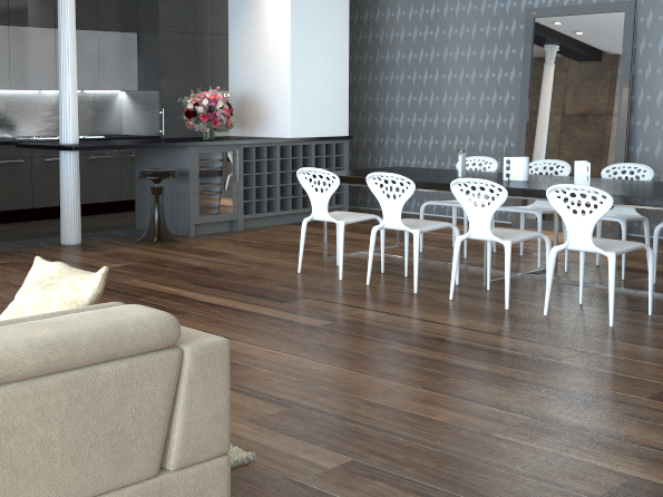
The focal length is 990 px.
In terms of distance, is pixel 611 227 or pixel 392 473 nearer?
pixel 392 473

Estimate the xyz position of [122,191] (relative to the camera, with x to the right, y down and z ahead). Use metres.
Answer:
(-2.50, -0.68, 11.66)

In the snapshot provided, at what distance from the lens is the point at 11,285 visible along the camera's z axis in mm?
7054

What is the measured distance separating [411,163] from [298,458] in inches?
325

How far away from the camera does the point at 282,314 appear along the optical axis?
20.3 ft

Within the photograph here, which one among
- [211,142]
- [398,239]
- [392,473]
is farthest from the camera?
[211,142]

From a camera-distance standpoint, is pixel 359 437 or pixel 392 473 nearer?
pixel 392 473

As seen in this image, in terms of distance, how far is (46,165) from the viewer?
35.6 feet

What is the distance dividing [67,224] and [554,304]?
465 cm

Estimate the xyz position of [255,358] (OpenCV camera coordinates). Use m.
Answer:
(-0.40, 0.57, 5.16)

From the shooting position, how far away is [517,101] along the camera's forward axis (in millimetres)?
10664

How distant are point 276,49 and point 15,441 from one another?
328 inches

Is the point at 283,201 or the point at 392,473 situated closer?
the point at 392,473

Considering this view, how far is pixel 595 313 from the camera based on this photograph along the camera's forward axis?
6.34m

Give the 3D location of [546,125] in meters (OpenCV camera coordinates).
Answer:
(2.21, -1.28, 10.32)

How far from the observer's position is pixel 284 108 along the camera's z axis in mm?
10484

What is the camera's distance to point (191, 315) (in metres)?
6.13

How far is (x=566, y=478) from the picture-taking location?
361 cm

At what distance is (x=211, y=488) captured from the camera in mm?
3119

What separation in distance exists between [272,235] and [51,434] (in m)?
7.17

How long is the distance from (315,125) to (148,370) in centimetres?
805

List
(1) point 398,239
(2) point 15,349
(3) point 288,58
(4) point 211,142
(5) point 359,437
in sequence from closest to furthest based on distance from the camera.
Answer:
(2) point 15,349
(5) point 359,437
(1) point 398,239
(4) point 211,142
(3) point 288,58

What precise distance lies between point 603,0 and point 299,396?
683 cm
